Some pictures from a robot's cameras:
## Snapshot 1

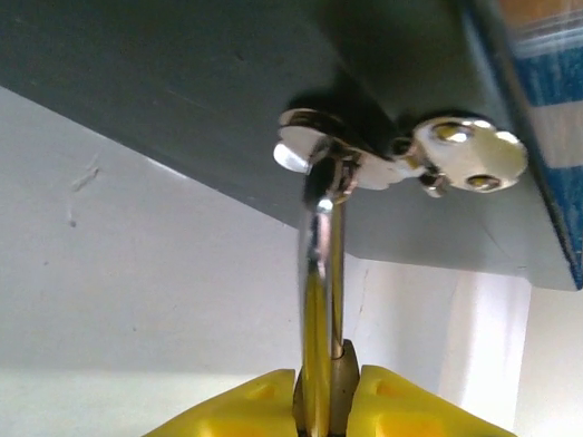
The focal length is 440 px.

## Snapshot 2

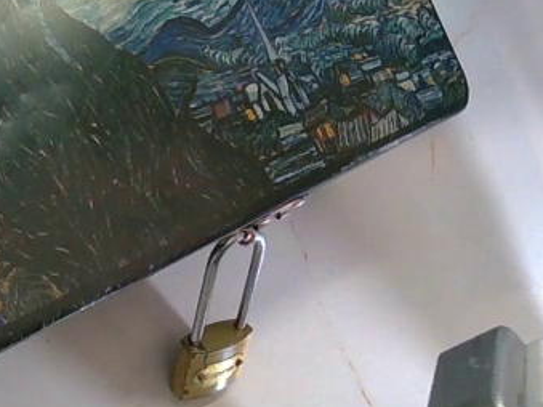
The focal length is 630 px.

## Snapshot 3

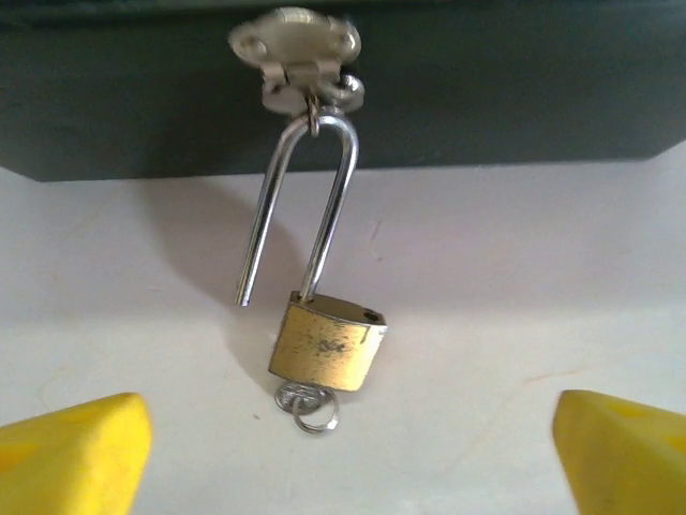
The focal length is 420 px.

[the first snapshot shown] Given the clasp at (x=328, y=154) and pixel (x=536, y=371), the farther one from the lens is pixel (x=536, y=371).
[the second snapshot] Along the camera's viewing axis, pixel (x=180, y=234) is 15.9 cm out.
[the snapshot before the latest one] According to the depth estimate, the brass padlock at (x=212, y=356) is 22.7 cm from the camera.
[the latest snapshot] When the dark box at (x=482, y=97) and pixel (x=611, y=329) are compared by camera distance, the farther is pixel (x=611, y=329).
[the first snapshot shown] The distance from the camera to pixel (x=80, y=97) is 8.2 cm.
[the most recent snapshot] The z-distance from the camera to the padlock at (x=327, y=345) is 12.5 cm.
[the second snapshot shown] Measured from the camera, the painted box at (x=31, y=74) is 14.5 cm away.
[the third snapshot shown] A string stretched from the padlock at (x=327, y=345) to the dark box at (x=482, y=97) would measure 7.9 cm.
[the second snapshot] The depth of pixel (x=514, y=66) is 50.0 cm.
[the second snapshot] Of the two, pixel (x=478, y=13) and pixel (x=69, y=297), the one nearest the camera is pixel (x=69, y=297).
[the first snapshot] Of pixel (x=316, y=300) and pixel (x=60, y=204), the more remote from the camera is pixel (x=60, y=204).
